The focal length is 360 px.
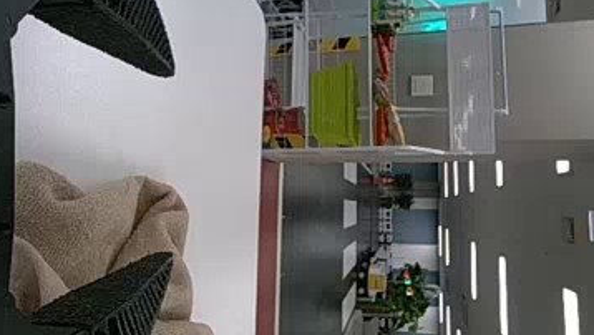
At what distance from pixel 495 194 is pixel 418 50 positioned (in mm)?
5327

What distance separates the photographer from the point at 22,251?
19.0cm

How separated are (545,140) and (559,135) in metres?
0.08

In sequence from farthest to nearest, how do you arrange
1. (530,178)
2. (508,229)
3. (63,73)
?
(508,229) > (530,178) > (63,73)

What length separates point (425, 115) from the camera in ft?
6.84

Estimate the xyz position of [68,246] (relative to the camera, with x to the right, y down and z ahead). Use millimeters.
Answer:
(-135, 47, 219)

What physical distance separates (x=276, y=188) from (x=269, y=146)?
1433mm

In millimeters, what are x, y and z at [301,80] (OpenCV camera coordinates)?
(26, -468, 1928)

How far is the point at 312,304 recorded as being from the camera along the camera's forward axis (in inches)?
172.64

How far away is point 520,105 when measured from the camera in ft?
6.37

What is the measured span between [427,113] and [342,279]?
5087 mm

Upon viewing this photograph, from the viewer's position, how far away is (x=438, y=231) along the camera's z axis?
11.12 m

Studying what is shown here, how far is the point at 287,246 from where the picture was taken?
3.49 metres

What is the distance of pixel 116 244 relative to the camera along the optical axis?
0.910 feet

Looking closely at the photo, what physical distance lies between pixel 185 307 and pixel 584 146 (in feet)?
8.22

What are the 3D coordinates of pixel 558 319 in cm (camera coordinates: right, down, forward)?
(285.6, 166.1, 375.3)

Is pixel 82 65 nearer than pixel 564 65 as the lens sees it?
Yes

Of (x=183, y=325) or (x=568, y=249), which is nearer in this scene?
(x=183, y=325)

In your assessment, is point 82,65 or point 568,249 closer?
point 82,65

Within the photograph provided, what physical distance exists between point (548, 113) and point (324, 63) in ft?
4.35

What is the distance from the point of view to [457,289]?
10018 mm

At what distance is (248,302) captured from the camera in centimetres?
56.5

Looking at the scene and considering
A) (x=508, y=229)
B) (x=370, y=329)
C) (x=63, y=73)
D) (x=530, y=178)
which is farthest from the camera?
(x=370, y=329)
